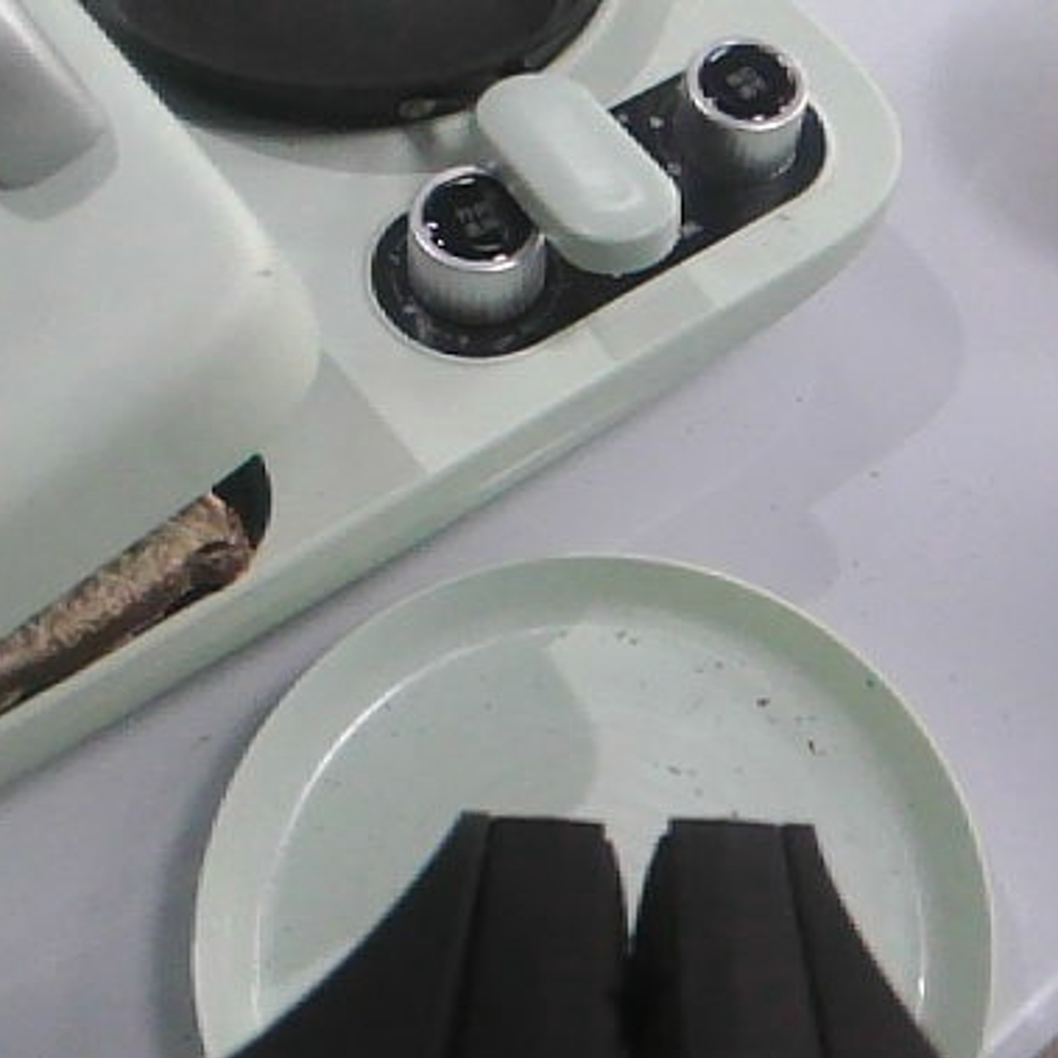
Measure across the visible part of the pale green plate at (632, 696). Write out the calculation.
True size: about 17.9 cm
Edges: (225, 801), (967, 821)
Apparent size = sqrt((967 - 225)^2 + (821 - 801)^2) = 742 px
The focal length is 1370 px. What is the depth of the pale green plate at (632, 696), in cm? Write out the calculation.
Distance from the camera = focal length * true size / apparent size = 1370 * 17.9 / 742 = 33.0 cm
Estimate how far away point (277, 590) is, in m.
0.313
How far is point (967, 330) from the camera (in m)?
0.432
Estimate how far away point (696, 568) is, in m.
0.356
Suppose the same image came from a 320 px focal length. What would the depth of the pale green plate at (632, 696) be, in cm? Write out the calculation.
Distance from the camera = focal length * true size / apparent size = 320 * 17.9 / 742 = 7.7 cm
